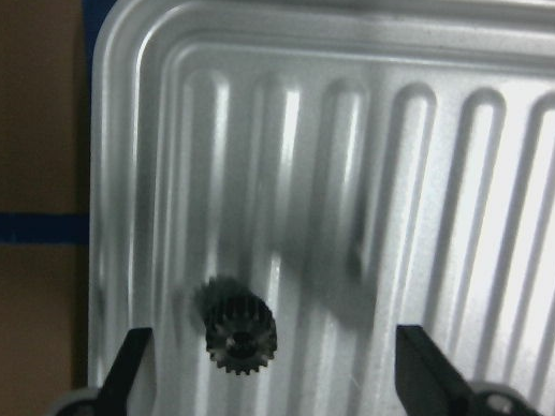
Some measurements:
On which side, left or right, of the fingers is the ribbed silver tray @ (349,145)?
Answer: right
